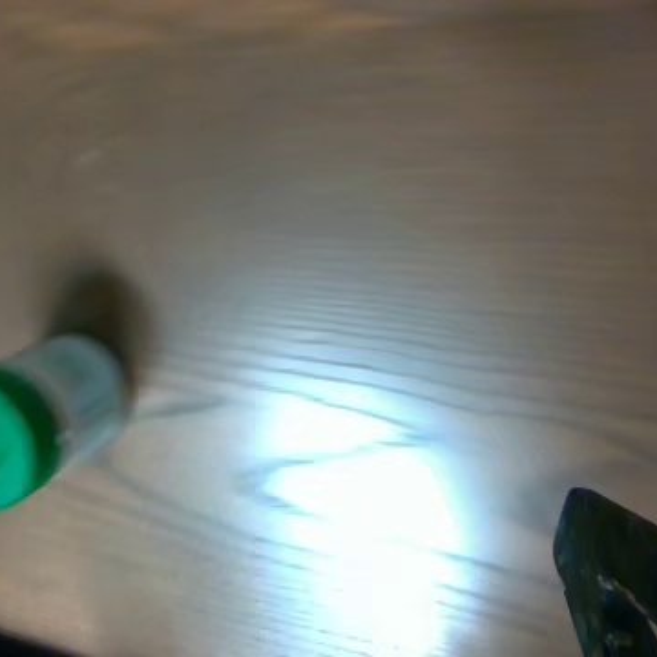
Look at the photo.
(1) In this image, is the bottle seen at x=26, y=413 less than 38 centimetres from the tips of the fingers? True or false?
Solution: True.
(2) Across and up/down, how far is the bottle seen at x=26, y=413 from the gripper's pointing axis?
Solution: Left 10.1 centimetres and down 7.4 centimetres.
